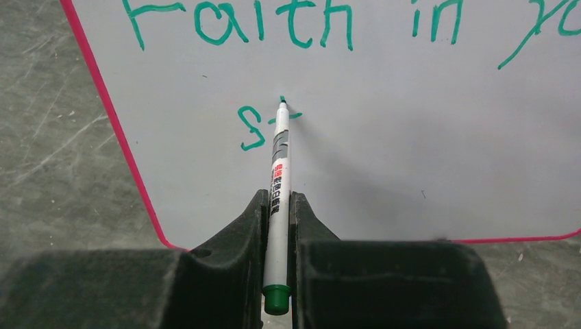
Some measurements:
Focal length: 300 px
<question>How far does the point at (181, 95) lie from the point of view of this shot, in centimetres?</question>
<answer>19.4 cm</answer>
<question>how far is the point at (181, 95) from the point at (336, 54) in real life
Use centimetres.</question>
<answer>10.2 cm</answer>
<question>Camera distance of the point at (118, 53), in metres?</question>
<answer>0.176 m</answer>
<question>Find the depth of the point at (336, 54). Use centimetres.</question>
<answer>18.2 cm</answer>
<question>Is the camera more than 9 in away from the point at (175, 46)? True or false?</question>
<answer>False</answer>
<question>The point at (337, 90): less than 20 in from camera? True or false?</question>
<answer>True</answer>
